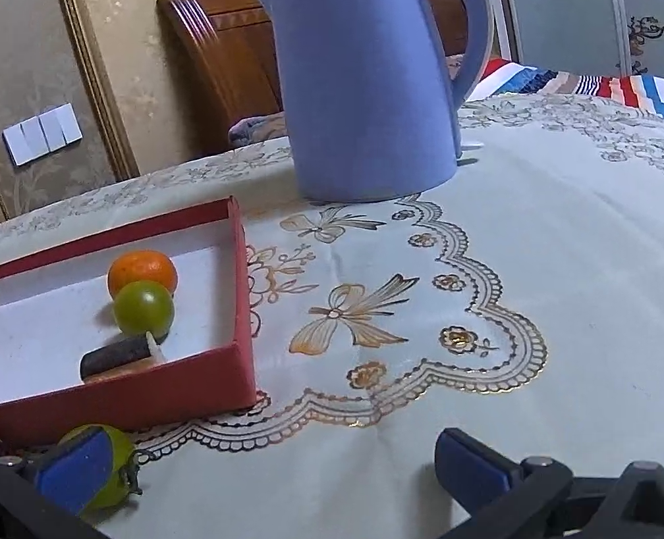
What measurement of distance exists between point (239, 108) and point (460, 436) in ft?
3.981

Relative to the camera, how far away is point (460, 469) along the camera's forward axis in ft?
0.380

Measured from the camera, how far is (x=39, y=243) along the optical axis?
484 mm

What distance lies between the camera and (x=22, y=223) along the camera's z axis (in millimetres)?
591

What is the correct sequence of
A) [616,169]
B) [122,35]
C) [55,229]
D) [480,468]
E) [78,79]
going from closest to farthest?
[480,468], [616,169], [55,229], [78,79], [122,35]

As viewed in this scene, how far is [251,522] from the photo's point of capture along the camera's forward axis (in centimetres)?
15.1

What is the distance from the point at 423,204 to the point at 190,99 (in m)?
1.073

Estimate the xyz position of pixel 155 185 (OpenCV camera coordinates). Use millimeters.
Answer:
(-217, -108, 579)

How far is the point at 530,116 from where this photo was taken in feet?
1.880

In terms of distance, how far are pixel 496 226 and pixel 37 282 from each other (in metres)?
0.351

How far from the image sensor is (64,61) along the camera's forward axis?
0.924 m

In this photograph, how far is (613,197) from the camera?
33.1cm

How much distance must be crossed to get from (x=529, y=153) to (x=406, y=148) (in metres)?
0.146

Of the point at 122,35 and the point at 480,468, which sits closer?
the point at 480,468

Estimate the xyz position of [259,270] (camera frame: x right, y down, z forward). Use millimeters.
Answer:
(-48, 1, 320)

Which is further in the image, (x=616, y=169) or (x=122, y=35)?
(x=122, y=35)

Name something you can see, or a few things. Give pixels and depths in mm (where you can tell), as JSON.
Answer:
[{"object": "green fruit", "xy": [116, 482]}, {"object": "blue kettle", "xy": [367, 73], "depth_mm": 363}]

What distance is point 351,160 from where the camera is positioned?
39.1 cm
